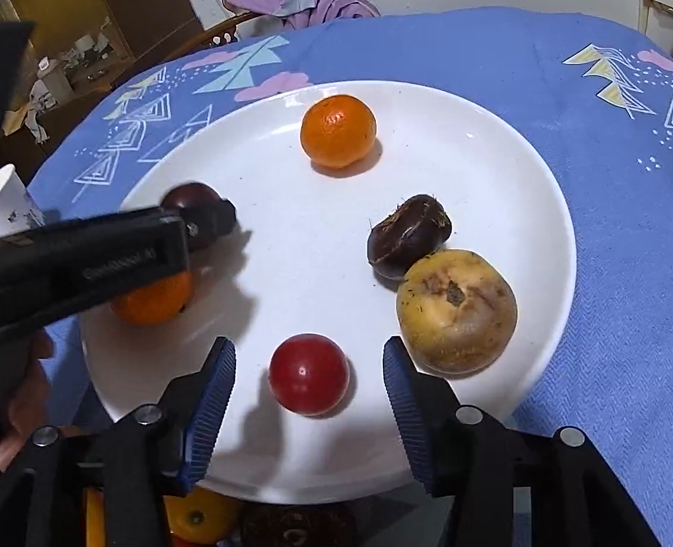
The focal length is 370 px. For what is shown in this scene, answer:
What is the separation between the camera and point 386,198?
203 mm

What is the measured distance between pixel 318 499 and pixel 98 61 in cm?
154.1

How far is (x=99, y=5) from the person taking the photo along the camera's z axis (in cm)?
69.1

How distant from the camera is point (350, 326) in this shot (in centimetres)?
16.4

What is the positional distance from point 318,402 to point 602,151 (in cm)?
24.8

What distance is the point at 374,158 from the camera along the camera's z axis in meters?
0.223

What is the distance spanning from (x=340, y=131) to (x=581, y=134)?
0.183 metres

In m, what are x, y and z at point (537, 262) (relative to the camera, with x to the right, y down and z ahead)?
(0.088, -0.004, 0.142)

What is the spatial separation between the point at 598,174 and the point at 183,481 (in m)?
0.264

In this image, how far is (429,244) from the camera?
14.3 centimetres

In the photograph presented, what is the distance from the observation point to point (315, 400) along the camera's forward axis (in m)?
0.125

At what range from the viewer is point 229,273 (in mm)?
196

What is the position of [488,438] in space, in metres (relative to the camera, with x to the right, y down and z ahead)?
(0.033, 0.036, 0.069)

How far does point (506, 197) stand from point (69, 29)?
1794mm

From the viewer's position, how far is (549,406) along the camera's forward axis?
0.129 metres

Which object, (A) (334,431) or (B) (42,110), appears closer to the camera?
(A) (334,431)

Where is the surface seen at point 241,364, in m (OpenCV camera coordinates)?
(-0.044, 0.043, 0.162)

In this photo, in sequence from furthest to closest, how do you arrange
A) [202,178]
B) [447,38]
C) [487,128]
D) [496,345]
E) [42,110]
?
[42,110], [447,38], [202,178], [487,128], [496,345]

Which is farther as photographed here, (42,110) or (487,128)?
(42,110)

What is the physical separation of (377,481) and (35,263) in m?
0.115

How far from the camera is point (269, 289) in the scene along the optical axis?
18.5 centimetres

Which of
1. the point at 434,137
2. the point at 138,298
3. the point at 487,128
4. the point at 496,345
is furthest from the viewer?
the point at 434,137

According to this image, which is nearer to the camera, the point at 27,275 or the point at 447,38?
the point at 27,275
